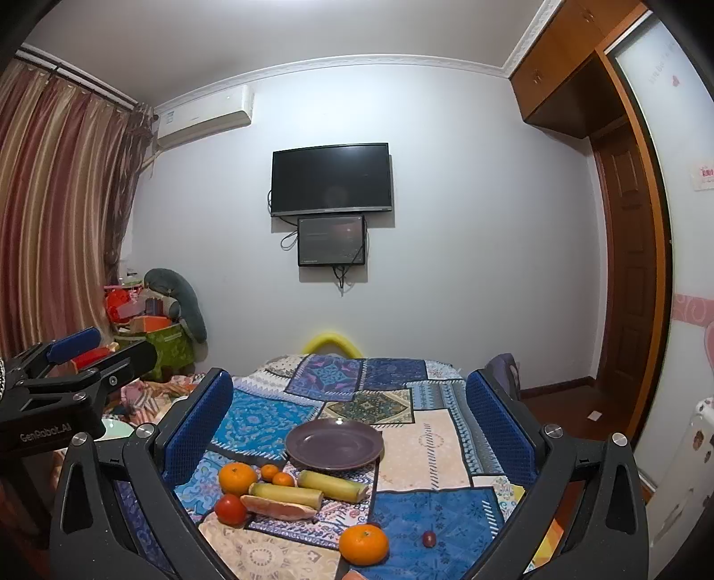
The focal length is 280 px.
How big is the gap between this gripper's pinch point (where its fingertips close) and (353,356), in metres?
1.55

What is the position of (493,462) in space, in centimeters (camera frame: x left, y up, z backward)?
(-27.5, -31.7, -40.0)

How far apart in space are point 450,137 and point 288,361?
1.64 meters

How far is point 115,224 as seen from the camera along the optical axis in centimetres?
150.8

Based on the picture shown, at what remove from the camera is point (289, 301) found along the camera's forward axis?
1.68 metres

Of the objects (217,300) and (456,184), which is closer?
(456,184)

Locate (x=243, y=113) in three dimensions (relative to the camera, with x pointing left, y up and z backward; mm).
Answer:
(720, 1244, -1490)

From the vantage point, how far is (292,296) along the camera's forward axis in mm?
1679

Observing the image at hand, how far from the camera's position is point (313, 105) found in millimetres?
1550

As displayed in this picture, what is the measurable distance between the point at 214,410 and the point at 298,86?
2.14 m

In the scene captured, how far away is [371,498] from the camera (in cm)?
35.1

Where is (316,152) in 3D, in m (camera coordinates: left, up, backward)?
(0.195, 0.874, -1.517)

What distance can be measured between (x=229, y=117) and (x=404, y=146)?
1222 millimetres

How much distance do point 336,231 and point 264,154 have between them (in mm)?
765

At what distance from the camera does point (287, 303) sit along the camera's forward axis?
1686mm

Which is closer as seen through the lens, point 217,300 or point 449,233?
point 449,233

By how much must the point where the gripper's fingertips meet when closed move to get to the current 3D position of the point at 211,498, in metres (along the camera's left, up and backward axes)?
(0.221, -0.289, -0.184)

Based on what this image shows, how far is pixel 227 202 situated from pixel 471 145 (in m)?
1.67

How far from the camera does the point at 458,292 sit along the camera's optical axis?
1.59 m

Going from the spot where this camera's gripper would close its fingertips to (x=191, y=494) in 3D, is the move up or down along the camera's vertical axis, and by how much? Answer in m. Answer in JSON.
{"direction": "down", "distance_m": 0.294}

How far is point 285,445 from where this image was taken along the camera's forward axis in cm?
46.6

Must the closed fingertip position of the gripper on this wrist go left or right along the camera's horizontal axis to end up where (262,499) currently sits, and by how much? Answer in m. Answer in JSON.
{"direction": "left", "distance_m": 0.120}

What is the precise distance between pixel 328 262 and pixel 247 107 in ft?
4.17

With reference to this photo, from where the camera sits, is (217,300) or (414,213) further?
(217,300)

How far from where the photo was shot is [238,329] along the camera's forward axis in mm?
1726
